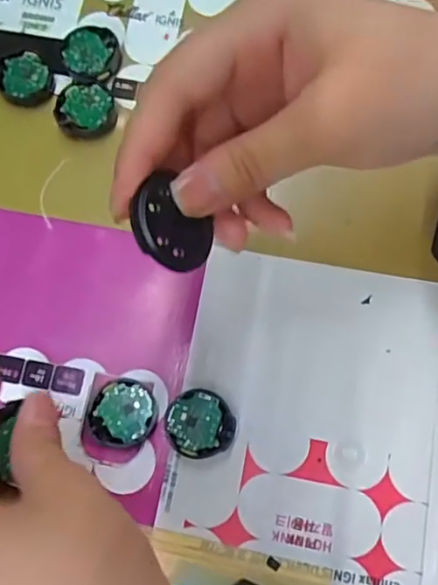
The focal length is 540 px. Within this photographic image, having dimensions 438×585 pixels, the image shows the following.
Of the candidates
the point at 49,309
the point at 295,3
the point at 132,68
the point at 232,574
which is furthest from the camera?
the point at 132,68

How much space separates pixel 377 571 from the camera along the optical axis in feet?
0.767

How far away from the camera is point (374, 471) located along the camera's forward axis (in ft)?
0.801

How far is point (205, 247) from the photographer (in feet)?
0.532

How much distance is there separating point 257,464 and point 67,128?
19.0 cm

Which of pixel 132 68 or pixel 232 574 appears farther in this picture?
pixel 132 68

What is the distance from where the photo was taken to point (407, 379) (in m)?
0.252

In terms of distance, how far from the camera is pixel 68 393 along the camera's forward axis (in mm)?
258

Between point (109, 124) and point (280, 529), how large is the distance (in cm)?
21.3

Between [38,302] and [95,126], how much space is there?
9.3 centimetres

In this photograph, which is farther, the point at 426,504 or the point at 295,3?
the point at 426,504

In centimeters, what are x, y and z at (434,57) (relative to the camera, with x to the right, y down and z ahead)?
(5.9, -6.4, 14.6)

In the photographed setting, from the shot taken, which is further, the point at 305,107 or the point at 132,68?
the point at 132,68

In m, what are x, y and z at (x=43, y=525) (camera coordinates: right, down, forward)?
(-0.046, 0.061, 0.144)

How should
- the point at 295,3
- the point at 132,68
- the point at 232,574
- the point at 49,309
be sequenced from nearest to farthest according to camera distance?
1. the point at 295,3
2. the point at 232,574
3. the point at 49,309
4. the point at 132,68

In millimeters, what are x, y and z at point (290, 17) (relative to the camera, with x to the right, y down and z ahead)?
(19, -72, 142)

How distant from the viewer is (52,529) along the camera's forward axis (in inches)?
5.66

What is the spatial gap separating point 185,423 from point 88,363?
5.7 centimetres

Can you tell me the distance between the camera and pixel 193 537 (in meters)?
0.242

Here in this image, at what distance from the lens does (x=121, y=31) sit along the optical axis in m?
0.298

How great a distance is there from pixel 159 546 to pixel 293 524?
60 mm

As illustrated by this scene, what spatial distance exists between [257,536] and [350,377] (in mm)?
82

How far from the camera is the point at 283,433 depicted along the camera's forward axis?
25.0 centimetres
